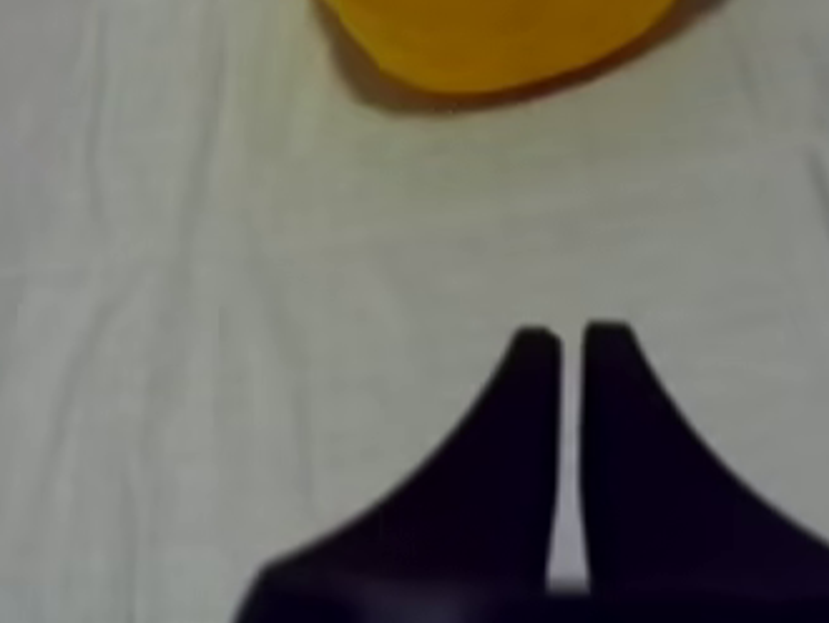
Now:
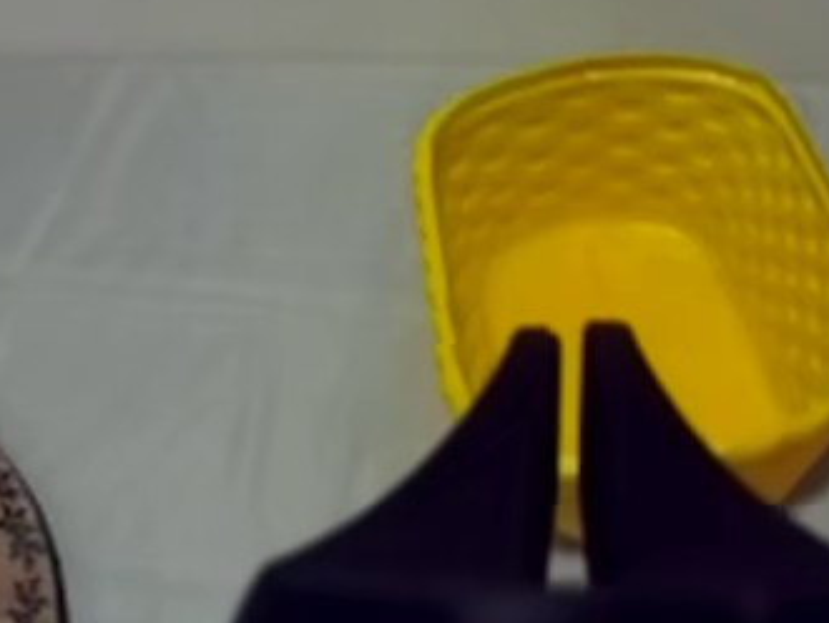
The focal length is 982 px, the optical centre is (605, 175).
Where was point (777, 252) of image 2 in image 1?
out of view
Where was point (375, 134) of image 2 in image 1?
out of view
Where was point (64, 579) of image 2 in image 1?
out of view
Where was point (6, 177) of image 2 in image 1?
out of view
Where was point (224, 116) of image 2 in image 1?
out of view
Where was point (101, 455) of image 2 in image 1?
out of view
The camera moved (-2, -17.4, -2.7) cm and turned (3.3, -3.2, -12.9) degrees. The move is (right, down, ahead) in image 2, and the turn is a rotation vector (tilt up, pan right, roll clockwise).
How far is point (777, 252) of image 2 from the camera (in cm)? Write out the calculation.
Same point in image 1: out of view, so can't triangulate
Estimated depth ≈ 45.6 cm
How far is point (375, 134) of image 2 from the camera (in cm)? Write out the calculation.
Same point in image 1: out of view, so can't triangulate
Estimated depth ≈ 57.2 cm
